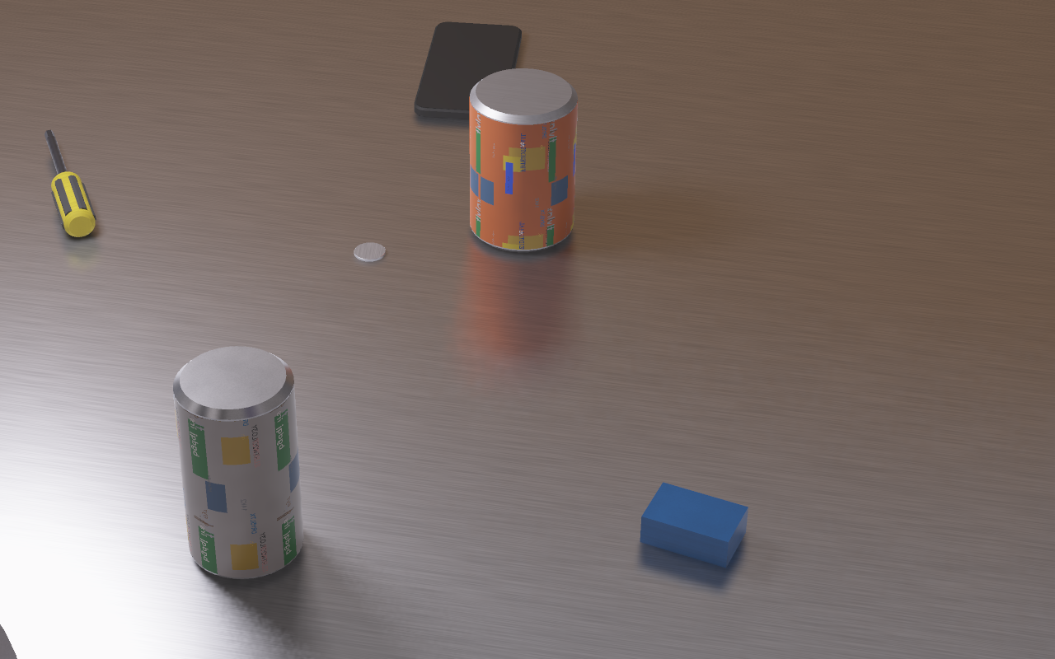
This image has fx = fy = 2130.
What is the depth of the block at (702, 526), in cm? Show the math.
True span ~ 5.8 cm
Edges: (645, 510), (741, 538)
Apparent span = sqrt((741 - 645)**2 + (538 - 510)**2) = 100 px
Distance = focal length * true span / apparent span = 2130 * 5.8 / 100 = 123.5 cm
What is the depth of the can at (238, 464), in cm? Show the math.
True span ~ 13.3 cm
Edges: (231, 347), (245, 578)
Apparent span = sqrt((245 - 231)**2 + (578 - 347)**2) = 231 px
Distance = focal length * true span / apparent span = 2130 * 13.3 / 231 = 122.6 cm
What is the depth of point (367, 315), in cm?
142.5
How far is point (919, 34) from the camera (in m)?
1.769
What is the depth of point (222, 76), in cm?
169.2
